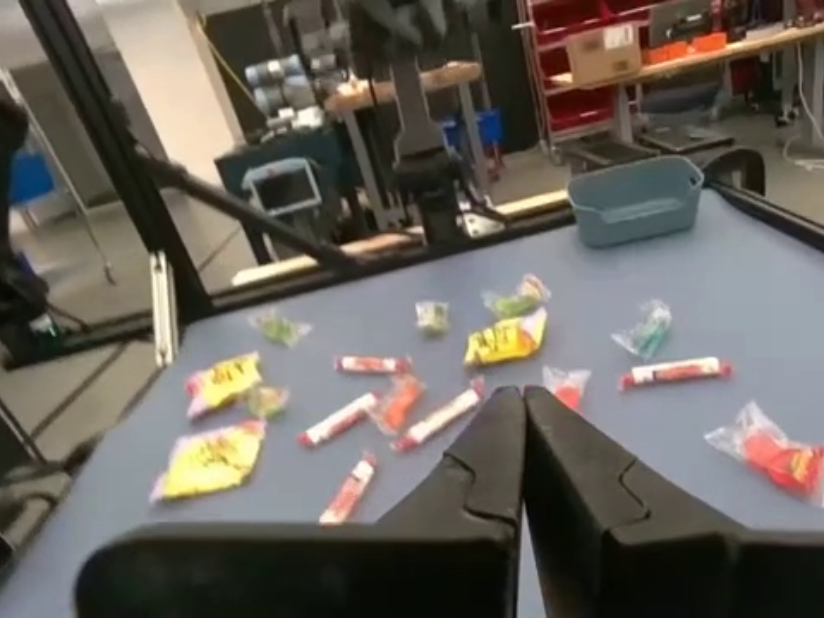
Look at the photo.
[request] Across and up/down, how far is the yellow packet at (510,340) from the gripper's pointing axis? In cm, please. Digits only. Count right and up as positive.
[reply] 2.1, -14.1
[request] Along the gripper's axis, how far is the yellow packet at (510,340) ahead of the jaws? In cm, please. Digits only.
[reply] 35.5
